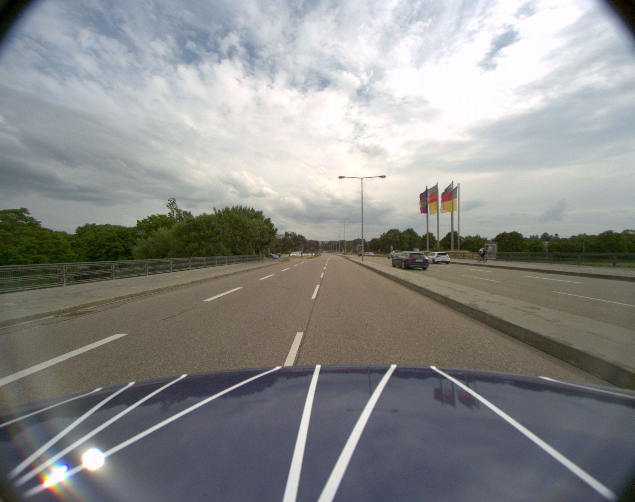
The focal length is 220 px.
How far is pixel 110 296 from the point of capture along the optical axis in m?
8.67

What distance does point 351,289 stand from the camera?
9637 millimetres

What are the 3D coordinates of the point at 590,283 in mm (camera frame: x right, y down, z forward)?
(13915, 1531, 11426)

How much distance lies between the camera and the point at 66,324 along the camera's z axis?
589 centimetres

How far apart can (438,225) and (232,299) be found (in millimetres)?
63714

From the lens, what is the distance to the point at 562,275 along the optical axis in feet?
47.9

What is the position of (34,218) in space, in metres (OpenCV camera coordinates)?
(-49.50, -6.06, 38.84)

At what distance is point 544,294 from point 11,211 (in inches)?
2592

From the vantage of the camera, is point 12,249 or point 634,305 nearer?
point 634,305

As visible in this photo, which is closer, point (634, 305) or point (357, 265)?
point (634, 305)

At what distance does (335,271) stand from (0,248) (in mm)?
52635

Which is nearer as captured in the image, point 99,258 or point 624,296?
point 624,296

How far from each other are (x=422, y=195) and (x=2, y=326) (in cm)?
7123

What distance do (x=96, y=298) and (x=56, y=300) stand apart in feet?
3.90

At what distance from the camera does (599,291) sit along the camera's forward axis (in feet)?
30.1

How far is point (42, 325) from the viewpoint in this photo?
5841 mm

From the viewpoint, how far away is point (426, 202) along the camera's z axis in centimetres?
6352

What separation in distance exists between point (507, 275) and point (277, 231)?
33.9 meters

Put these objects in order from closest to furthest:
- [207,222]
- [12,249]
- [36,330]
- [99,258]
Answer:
[36,330] < [207,222] < [12,249] < [99,258]

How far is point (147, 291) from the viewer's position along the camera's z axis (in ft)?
31.9

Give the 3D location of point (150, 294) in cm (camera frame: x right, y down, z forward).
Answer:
(-705, 170, 934)

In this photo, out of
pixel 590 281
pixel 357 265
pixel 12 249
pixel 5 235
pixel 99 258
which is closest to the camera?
pixel 590 281

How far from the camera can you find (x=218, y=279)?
1493cm
